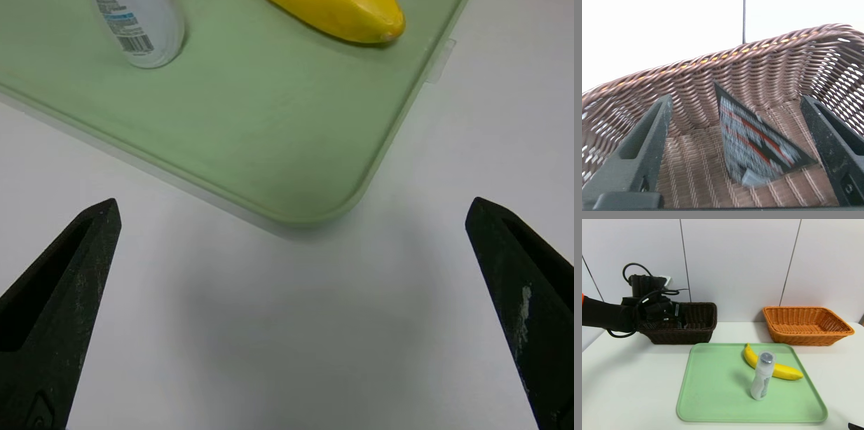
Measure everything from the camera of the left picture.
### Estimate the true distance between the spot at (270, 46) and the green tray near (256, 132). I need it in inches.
2 in.

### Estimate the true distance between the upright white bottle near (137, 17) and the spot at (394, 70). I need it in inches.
6 in.

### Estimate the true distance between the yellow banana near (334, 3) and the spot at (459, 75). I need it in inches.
3 in.

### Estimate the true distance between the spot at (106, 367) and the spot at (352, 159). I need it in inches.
6 in.

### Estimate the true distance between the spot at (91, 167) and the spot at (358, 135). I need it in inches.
6 in.

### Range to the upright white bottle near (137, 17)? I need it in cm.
24 cm.

